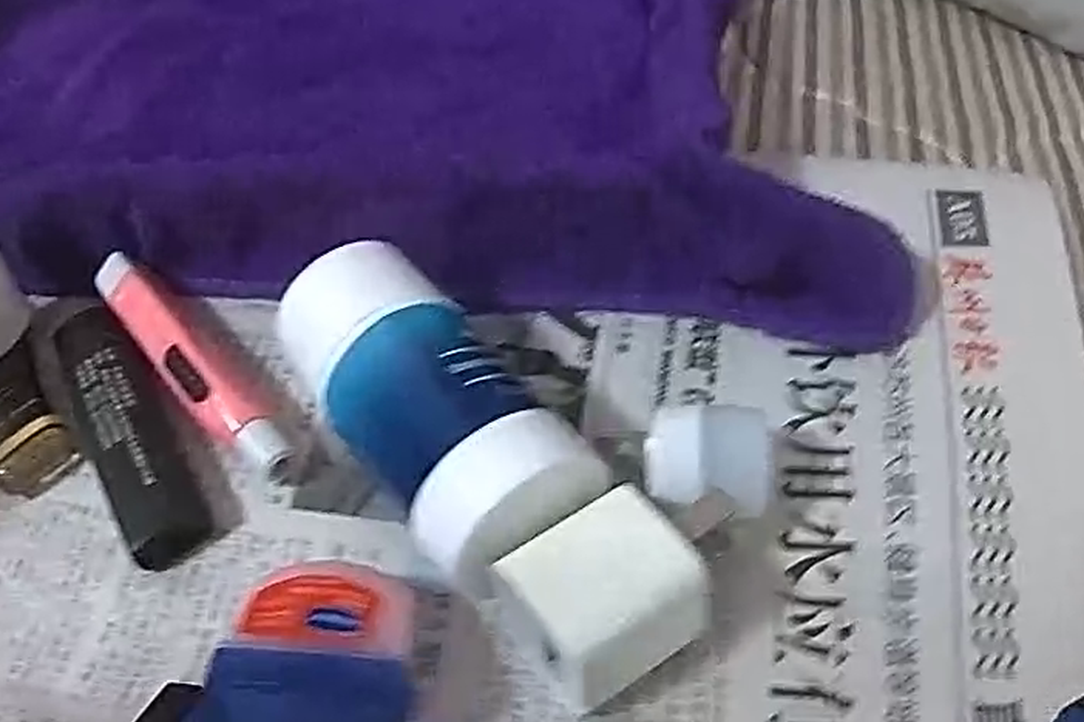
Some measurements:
As the camera sees it, on which side, right or left, is the dark tube free to be touched without a sideways swipe also catching the white cube charger?
A. left B. right
-> A
After a pan to centre the dark tube that goes twice as far as needed, on which side of centre does the dark tube end up, right or left?
A. left B. right
-> B
If you covered the right half of this photo with your hand, would most of the purple towel at (x=317, y=54) still be visible?
A. yes B. no
-> A
